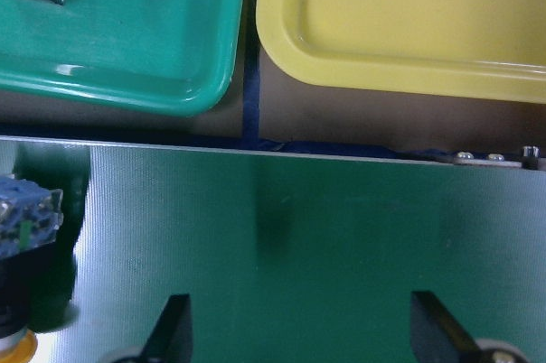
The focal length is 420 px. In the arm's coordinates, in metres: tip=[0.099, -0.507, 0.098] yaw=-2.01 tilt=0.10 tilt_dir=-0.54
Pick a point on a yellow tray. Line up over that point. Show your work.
Yellow tray: pixel (435, 16)
Going straight down, the gripper lands at: (293, 282)
Error right in the picture ≈ 0.090 m
Error up in the picture ≈ 0.137 m
Picture right, in the arm's axes = (cos(yaw), sin(yaw)) = (cos(-2.01), sin(-2.01)) = (-0.425, -0.905)
Picture up, in the arm's axes = (-sin(yaw), cos(yaw)) = (0.905, -0.425)
Move = error right * picture right + error up * picture up = 0.090 * (-0.425, -0.905) + 0.137 * (0.905, -0.425) = (0.086, -0.140) m
Target = tip + move = (0.099, -0.507) + (0.086, -0.140) = (0.185, -0.647) m
Length of the move = sqrt(0.086^2 + (-0.140)^2) = 0.164 m
Already lined up (within 0.02 m)? 0.164 >= 0.02, so no
